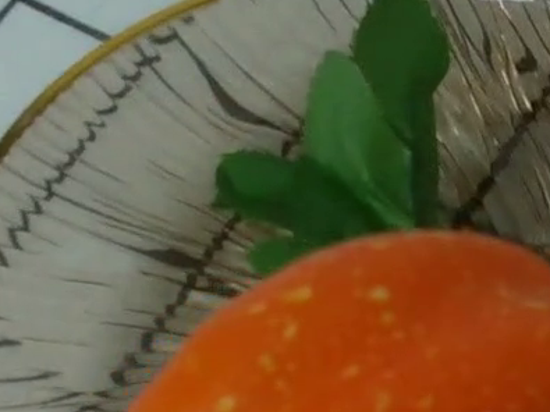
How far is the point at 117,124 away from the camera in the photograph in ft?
0.90

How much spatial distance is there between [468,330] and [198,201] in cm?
18.5

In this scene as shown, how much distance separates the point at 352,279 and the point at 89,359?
6.83 inches

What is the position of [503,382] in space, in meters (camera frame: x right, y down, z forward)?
(0.017, 0.013, 0.093)

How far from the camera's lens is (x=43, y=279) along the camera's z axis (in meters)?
0.27

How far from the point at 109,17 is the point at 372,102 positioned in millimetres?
108

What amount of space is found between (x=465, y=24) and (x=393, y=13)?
0.02 meters

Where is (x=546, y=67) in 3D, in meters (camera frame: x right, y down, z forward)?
(0.056, -0.029, 0.261)

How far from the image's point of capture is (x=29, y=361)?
26.5 cm

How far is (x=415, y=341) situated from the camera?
9.8 cm

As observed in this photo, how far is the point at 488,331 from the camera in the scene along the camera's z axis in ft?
0.32

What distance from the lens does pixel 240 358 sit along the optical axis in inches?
4.00

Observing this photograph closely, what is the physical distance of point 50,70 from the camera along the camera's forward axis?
32.9 cm

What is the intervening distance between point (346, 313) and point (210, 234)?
180mm

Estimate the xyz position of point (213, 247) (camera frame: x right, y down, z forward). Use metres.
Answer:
(-0.013, 0.009, 0.279)

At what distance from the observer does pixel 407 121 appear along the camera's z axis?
247 mm

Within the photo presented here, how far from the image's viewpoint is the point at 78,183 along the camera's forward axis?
0.27 m
